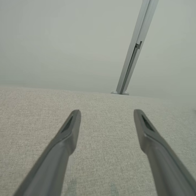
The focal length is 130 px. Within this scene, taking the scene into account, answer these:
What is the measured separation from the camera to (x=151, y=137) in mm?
71

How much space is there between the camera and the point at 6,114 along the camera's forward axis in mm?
226

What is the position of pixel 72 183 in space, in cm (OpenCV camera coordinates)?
(-2.8, 9.5, 14.4)

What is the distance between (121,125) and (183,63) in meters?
0.656

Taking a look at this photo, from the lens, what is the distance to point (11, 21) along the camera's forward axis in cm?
47.1

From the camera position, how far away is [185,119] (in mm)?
314

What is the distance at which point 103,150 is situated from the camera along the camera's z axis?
0.616 feet

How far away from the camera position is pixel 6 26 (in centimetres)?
47.4

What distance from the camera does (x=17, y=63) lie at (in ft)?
1.764

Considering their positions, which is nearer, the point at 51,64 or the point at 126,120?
the point at 126,120

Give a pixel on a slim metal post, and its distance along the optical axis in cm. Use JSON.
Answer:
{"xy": [134, 49], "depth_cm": 61.7}

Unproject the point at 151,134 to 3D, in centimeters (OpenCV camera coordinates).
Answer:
(3.1, 2.1, 7.3)

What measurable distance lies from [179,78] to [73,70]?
0.598 meters

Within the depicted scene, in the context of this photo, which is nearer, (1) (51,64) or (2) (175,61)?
(1) (51,64)

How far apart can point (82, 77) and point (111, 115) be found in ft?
1.262

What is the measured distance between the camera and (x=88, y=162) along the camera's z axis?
0.169 m

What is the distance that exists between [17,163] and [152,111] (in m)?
0.288

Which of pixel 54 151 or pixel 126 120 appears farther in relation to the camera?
pixel 126 120
